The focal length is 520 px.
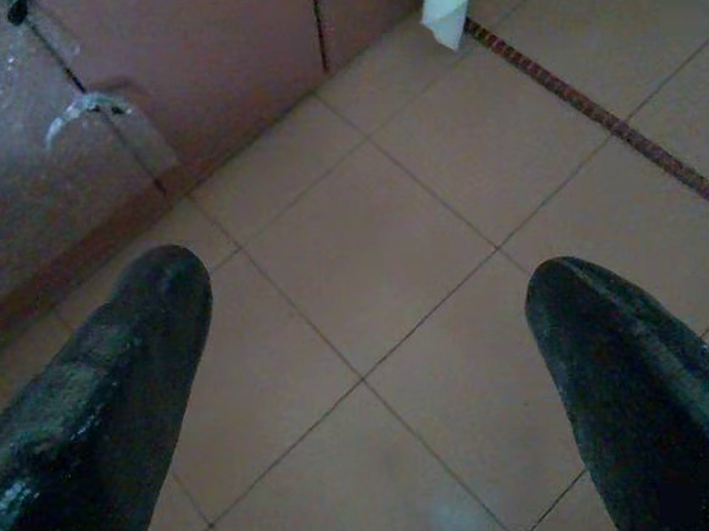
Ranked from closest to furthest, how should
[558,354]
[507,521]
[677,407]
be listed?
[677,407] < [558,354] < [507,521]

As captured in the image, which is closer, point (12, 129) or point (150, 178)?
point (12, 129)

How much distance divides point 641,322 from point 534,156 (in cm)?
87.6

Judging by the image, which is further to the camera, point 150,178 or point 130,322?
point 150,178

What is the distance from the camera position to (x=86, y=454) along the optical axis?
0.06 metres

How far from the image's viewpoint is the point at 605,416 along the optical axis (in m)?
0.08

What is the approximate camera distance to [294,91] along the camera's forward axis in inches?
35.80

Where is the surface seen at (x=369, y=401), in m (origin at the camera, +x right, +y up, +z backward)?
(0.023, -0.204, -0.784)

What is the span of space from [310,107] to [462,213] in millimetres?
344

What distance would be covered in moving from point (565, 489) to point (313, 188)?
1.975 feet

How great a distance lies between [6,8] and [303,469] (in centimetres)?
65.5

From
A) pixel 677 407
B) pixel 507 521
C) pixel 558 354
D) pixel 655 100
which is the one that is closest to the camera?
pixel 677 407

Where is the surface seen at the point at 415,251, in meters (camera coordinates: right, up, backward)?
(0.099, 0.023, -0.852)

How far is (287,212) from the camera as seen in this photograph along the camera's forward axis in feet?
2.92

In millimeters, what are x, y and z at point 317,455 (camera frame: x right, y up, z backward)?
(-54, -280, -763)

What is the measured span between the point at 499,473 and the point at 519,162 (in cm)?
49.8

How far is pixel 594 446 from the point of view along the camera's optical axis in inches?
3.22

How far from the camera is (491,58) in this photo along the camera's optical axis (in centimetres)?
95.1

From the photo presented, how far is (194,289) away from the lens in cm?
9.2

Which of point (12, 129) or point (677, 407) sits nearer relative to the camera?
point (677, 407)

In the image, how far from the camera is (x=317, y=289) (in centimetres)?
84.5

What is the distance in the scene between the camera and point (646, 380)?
68 mm

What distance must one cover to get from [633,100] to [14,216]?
3.162ft
